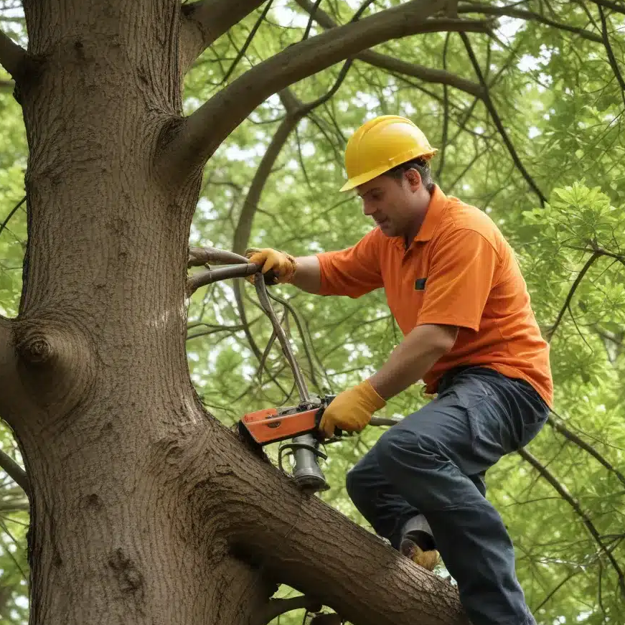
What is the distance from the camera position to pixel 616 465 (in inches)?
383

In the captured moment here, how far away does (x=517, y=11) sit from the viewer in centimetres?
801

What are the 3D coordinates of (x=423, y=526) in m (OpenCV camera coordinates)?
(0.35, 0.69, 5.81)

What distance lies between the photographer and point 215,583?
15.2 feet

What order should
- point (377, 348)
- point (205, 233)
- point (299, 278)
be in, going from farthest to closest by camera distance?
point (205, 233) → point (377, 348) → point (299, 278)

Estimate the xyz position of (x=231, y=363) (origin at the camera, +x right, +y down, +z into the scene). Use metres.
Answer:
(-0.54, 0.34, 12.03)

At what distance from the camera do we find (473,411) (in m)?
5.39

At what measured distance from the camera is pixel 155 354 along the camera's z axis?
488cm

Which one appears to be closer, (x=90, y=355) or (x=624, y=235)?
(x=90, y=355)

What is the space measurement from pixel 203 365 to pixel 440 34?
6.96m

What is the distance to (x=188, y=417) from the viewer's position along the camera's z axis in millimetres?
4779

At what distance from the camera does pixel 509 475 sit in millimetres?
11730

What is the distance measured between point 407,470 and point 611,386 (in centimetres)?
648

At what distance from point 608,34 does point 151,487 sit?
6.04 meters

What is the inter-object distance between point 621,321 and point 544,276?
568 mm

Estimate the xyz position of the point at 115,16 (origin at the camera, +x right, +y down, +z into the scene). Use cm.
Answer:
(-62, -94, 577)

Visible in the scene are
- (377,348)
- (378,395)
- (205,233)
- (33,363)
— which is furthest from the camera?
(205,233)

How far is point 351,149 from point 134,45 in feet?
2.86

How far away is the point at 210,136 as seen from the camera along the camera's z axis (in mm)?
5206

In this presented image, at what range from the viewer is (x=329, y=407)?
539 centimetres

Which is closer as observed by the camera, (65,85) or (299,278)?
(65,85)

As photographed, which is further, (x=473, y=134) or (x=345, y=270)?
(x=473, y=134)

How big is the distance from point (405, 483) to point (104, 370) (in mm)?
930
